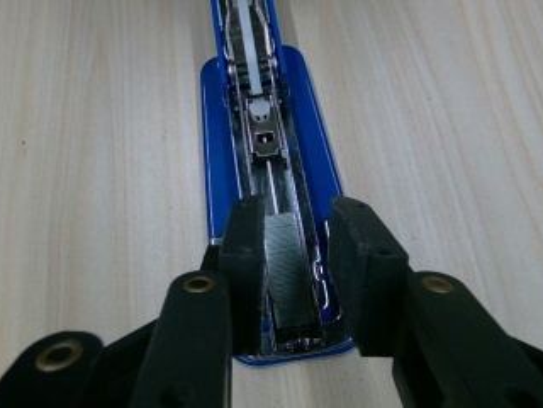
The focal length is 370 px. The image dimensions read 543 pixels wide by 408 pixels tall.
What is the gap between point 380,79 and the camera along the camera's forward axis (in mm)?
173

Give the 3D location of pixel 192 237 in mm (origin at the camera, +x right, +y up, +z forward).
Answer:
(-34, -14, 157)

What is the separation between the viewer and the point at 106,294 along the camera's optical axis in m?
0.15

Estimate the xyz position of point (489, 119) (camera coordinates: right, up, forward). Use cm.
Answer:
(9.7, 3.7, 16.5)

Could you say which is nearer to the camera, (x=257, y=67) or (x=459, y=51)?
(x=257, y=67)

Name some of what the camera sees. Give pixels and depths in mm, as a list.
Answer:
- ridged grey staple strip (289, 266): 127 mm

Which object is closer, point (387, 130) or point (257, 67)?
point (257, 67)

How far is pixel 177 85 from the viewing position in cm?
17.7

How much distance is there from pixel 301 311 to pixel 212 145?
0.08m

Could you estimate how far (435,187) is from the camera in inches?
6.19

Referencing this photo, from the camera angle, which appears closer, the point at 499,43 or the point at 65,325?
the point at 65,325

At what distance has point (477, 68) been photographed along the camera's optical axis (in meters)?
0.17

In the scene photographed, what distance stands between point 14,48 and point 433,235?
0.736ft

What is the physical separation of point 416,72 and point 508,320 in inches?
4.45

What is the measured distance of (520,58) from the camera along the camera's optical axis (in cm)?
17.2

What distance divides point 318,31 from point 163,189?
0.11 metres

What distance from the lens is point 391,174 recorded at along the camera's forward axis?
16.0 centimetres

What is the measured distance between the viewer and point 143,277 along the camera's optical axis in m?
0.15
